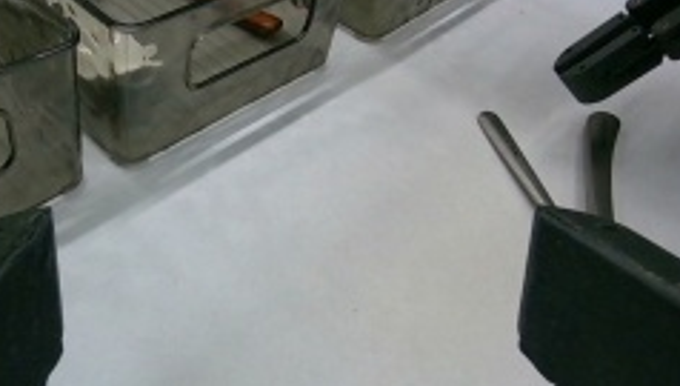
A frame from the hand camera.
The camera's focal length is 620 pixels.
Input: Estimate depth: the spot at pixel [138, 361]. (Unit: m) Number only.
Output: 0.217
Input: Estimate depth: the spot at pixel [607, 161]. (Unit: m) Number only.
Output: 0.359
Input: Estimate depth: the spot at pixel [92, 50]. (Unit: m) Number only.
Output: 0.240
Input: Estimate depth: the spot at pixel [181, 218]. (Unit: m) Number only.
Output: 0.267
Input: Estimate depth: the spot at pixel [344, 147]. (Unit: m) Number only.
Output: 0.325
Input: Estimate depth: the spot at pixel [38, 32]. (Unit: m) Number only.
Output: 0.236
